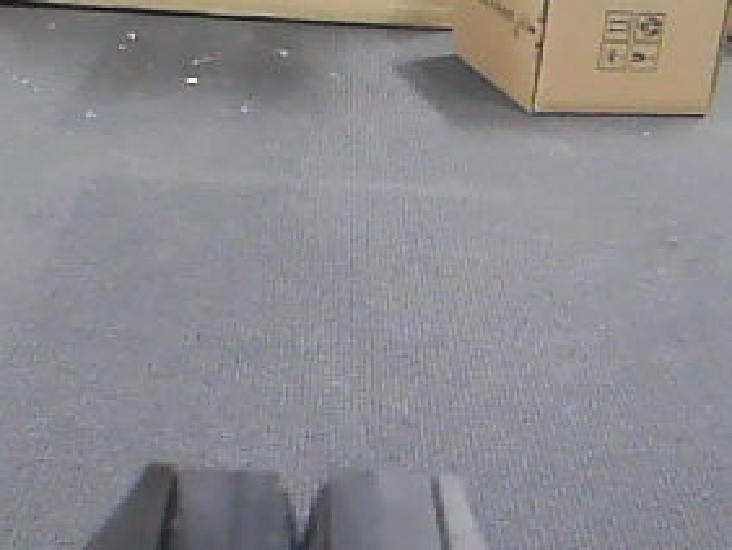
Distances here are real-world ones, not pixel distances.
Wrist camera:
distance the spot at pixel [6, 496] to the spot at pixel [730, 128]	53.0 cm
the spot at pixel [6, 496] z-depth	35.3 cm
the spot at pixel [455, 198] to the spot at pixel [328, 540] straight line	51.7 cm
the spot at pixel [523, 470] camera depth	39.2 cm
camera depth of the spot at pixel [123, 307]	47.3 cm
